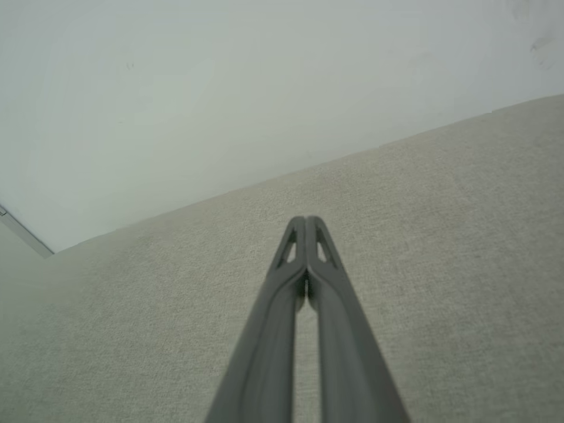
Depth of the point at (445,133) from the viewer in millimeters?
377

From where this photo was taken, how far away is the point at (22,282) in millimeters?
565

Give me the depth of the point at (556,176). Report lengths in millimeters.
229

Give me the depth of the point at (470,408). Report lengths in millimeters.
139

